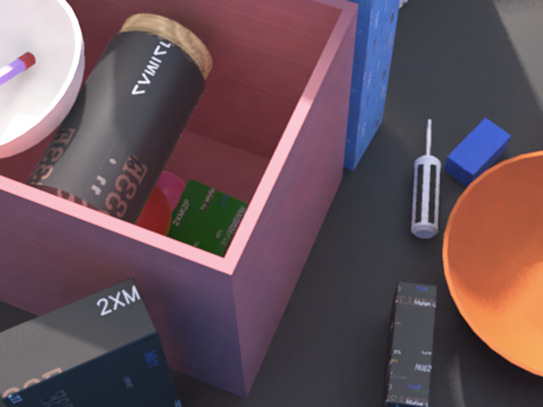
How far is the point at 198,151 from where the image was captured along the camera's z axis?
841 mm

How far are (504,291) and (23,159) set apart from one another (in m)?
0.402

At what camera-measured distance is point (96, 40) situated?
0.784m

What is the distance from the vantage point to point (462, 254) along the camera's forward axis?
2.521 feet

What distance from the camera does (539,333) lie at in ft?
2.491

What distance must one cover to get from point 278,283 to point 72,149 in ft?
0.570

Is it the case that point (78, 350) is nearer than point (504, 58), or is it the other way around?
point (78, 350)

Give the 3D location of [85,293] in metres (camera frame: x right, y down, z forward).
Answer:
(-0.125, 0.061, 0.683)

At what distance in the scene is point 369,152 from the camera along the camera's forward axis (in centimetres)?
84.2

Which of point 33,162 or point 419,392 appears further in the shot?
point 33,162

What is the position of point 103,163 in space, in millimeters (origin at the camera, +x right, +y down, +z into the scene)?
(-104, -25, 632)

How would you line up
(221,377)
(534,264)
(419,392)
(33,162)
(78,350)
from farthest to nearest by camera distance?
(33,162) > (534,264) > (221,377) > (419,392) > (78,350)

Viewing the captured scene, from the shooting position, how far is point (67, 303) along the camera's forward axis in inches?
28.26

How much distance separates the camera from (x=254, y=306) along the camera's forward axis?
0.650m

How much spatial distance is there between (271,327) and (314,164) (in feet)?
0.450

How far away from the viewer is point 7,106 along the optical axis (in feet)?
2.295

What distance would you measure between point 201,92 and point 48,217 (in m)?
0.160

